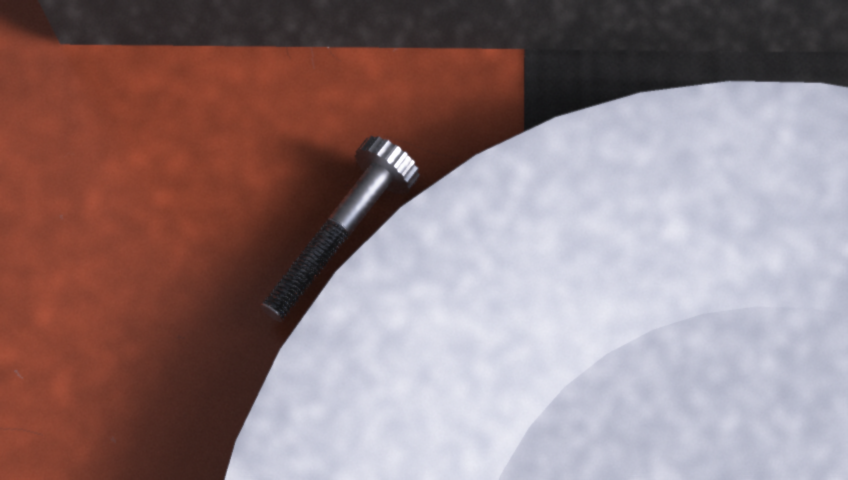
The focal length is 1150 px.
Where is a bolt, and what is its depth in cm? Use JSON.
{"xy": [344, 219], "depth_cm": 24.1}
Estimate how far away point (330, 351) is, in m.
0.22
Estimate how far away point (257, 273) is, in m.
0.25
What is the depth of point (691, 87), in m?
0.25
